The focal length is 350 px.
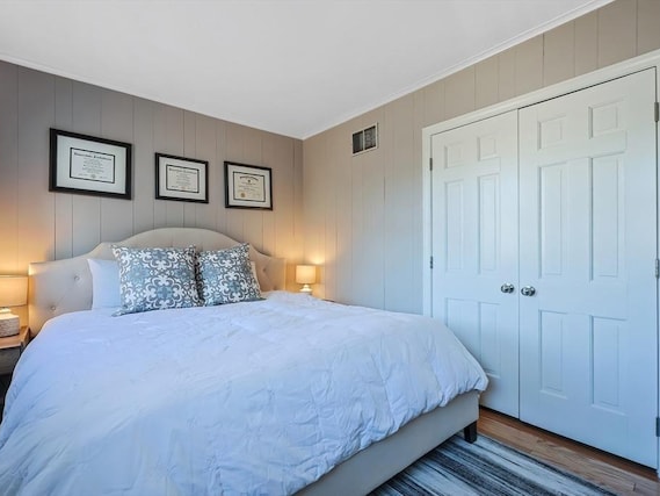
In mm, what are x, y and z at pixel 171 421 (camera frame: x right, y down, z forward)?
(-439, 477, 945)

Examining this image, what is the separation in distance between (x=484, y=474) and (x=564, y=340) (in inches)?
36.2

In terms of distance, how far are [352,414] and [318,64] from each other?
233 centimetres

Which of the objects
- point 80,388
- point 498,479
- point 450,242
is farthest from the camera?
point 450,242

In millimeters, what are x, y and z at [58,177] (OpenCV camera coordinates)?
(-2076, -540, 2603)

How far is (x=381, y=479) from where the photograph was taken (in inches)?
59.4

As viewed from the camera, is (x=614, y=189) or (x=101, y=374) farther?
(x=614, y=189)

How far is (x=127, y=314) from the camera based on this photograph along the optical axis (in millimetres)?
2192

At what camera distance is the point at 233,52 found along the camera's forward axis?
2.35 m

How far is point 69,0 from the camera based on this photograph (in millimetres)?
1842

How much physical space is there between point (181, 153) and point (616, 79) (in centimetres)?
324

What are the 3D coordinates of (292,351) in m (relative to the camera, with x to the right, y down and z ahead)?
(-0.15, 0.41, 1.37)

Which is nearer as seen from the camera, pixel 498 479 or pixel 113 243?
pixel 498 479

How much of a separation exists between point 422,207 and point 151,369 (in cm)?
228

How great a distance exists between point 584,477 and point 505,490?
0.44 meters

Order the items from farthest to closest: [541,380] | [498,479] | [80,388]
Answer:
[541,380]
[498,479]
[80,388]

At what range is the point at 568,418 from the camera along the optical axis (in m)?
2.06

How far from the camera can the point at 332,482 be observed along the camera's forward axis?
4.26 ft

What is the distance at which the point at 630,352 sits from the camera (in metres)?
1.85

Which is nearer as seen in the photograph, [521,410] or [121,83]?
[521,410]

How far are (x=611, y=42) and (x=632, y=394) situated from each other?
1889 millimetres

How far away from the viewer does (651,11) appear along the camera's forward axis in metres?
1.78

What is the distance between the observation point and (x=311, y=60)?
8.16ft
